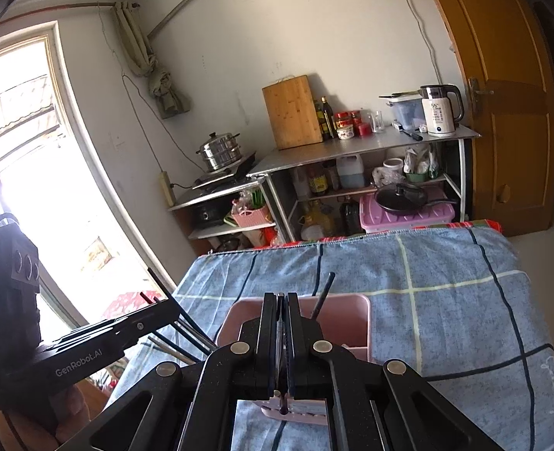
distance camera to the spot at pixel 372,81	115.0 cm
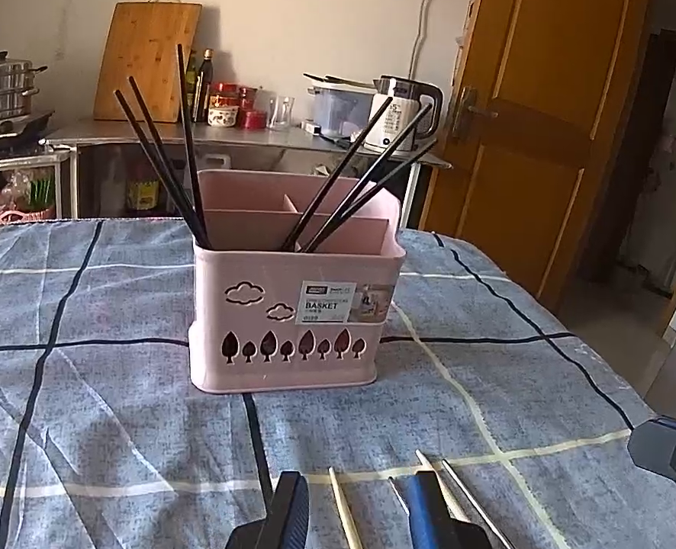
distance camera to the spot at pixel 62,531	19.2 cm
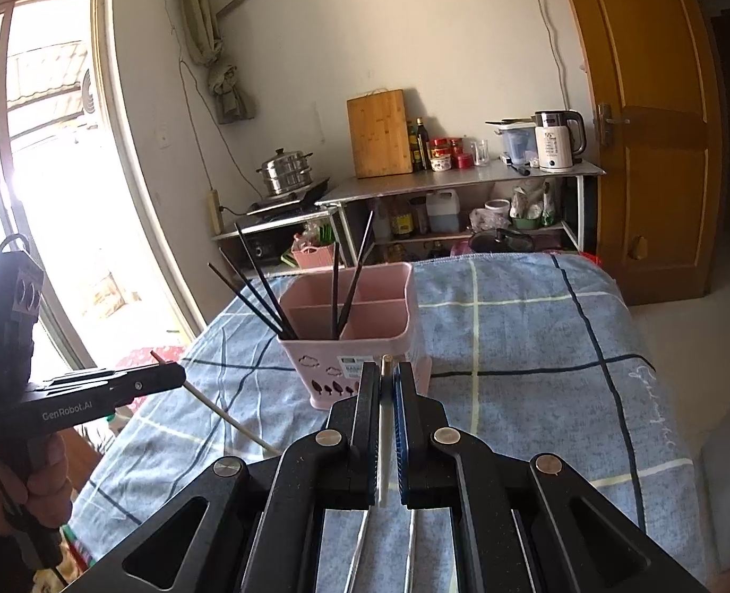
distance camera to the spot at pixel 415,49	126.6 cm
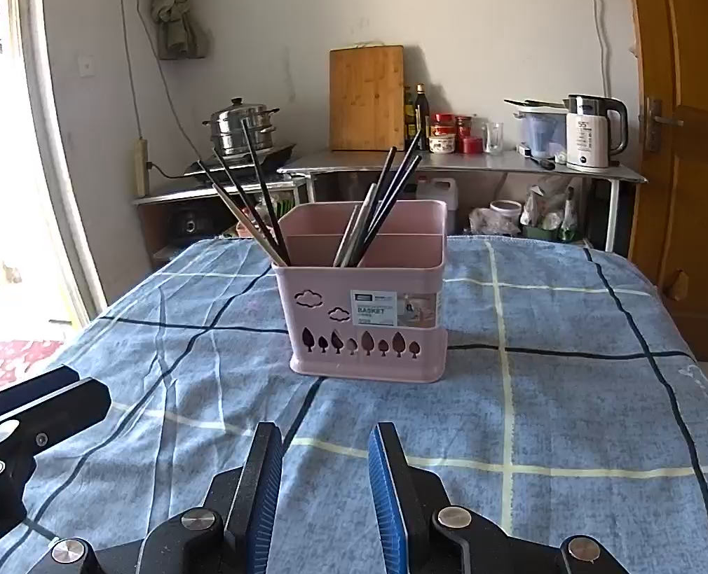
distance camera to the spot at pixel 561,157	125.8 cm
